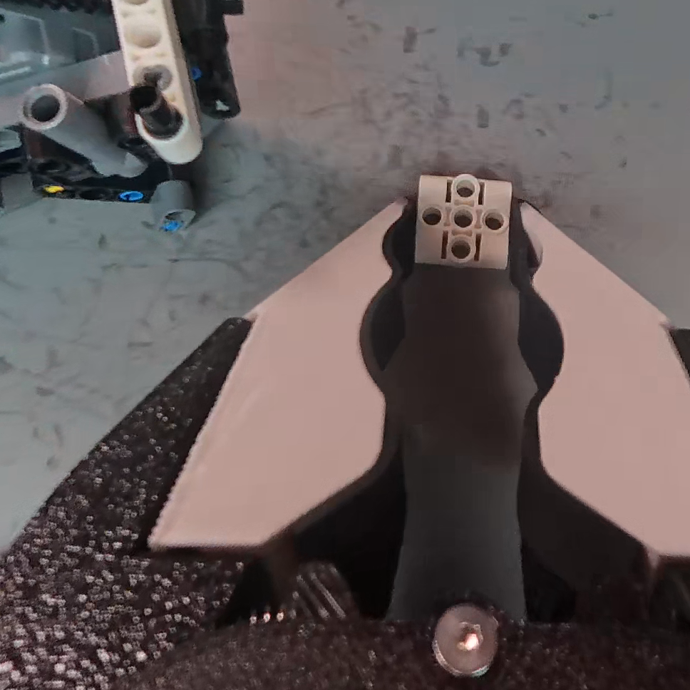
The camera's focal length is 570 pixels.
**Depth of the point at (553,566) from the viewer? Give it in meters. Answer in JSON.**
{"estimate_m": 0.076}

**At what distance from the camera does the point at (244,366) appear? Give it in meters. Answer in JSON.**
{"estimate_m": 0.093}

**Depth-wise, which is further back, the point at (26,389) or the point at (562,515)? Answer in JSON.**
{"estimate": "point at (26,389)"}

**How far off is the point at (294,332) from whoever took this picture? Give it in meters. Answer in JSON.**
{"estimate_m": 0.097}

